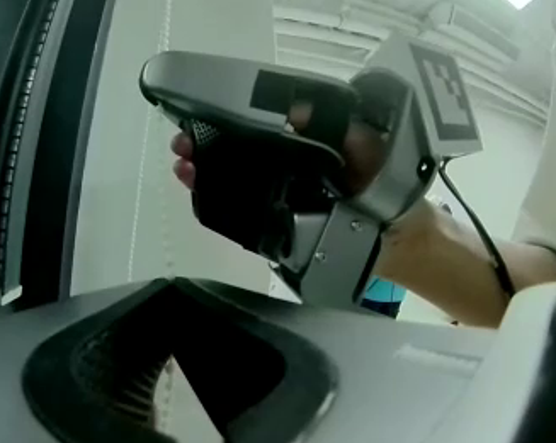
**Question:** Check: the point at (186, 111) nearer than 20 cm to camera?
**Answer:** yes

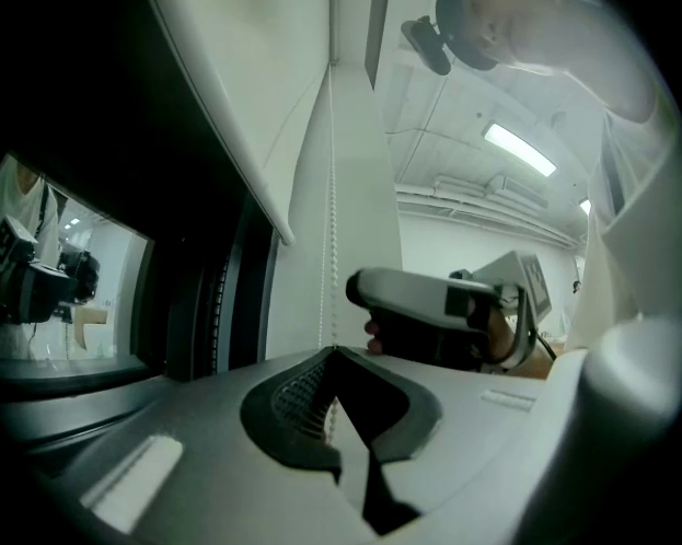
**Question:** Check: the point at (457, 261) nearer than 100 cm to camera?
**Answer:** no

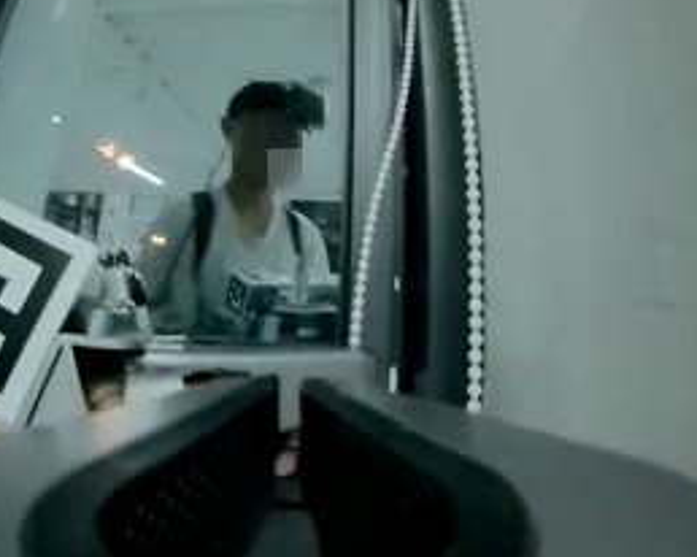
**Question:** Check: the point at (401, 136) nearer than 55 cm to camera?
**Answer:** yes

